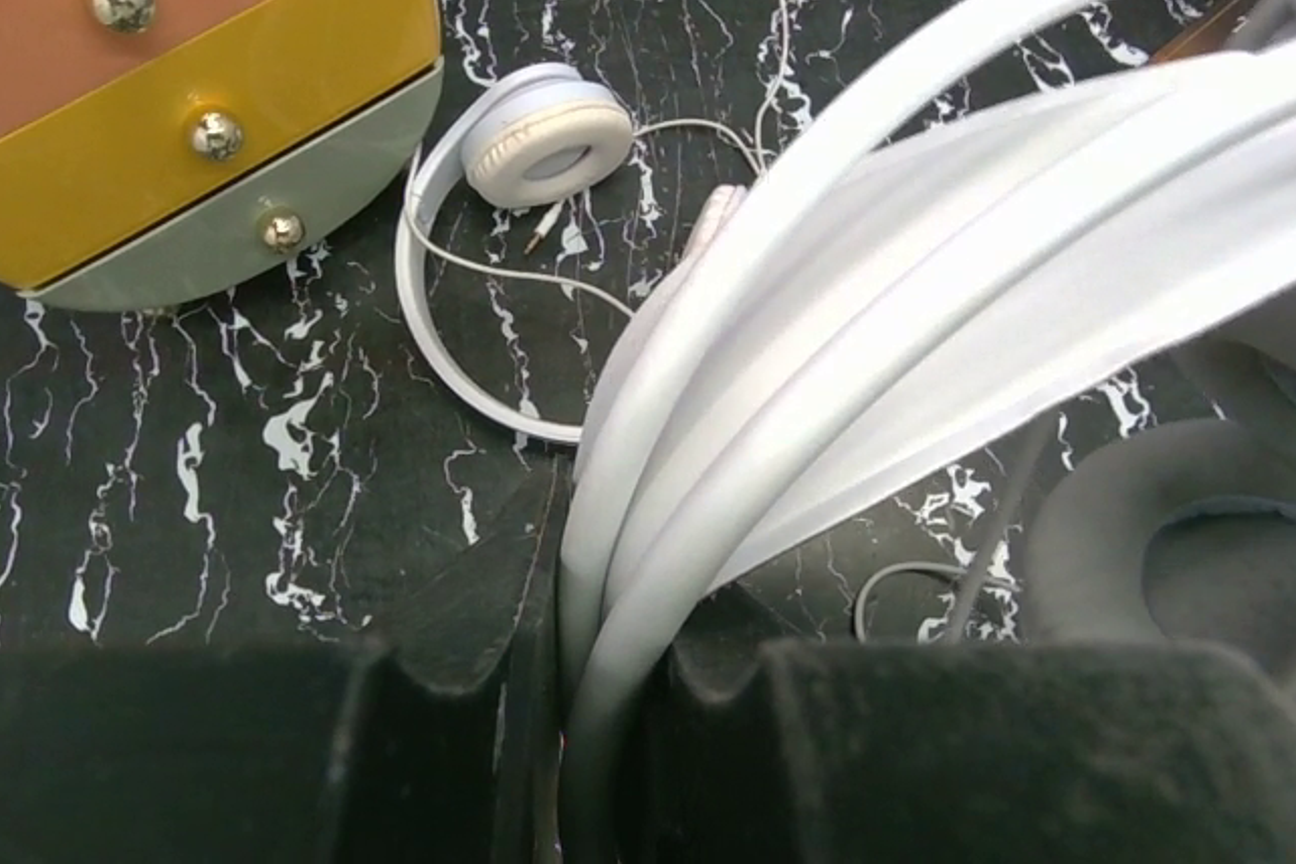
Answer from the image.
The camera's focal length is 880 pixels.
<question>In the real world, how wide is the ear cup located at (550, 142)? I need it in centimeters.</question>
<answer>8.8 cm</answer>
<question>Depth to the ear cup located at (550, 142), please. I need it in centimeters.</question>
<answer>44.1 cm</answer>
